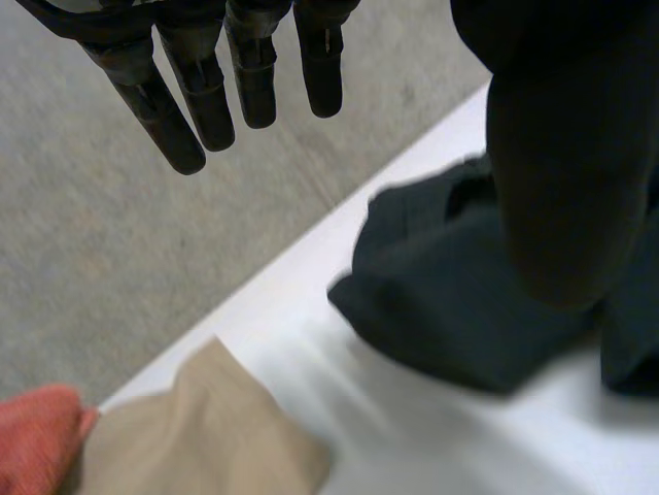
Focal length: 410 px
I'd like the distance from the camera to point [63, 179]. A rough figure will do. Tell me briefly.
Answer:
Looks like 50 centimeters.
Quick one: depth of point [149, 220]? A rough figure will do. Tell me briefly.
Answer:
55 centimeters from the camera.
distance from point [104, 393] to point [546, 327]? A rough figure will do. Tell me briefly.
Answer:
About 58 centimeters.
Which is the more faraway one, point [104, 393] or point [520, 363]? Tell me briefly.
Answer:
Point [104, 393], by depth.
